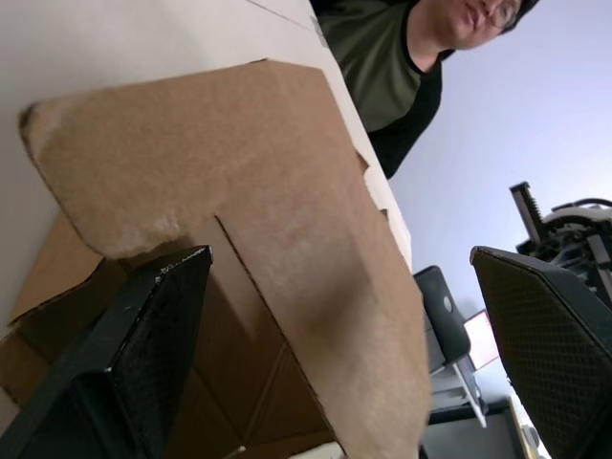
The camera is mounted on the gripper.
Could you check if the spot at pixel column 321, row 395 is closer to the camera than 160 millimetres?
Yes

quick q: the cardboard panel at column 287, row 221 under 50 millimetres from the cam?
No

For this image, determine the depth of the spot at pixel column 172, row 389. In millimetres, please. A rough figure will do. Just the number.
72

What is the distance between the camera and the spot at pixel column 234, row 166? In millimetres, please. A rough figure will do. Just the number.
82

Depth-wise, the spot at pixel column 549, row 229 or the spot at pixel column 48, row 253: which comes first?
spot at pixel column 48, row 253

Estimate how far from the lens the spot at pixel column 590, row 236 is. In millimetres, please. A rough figure will do. Just the number.
262

What's the depth of the spot at pixel column 278, row 167 in this frame? In millimetres, please. A rough figure will do. Just the number.
91

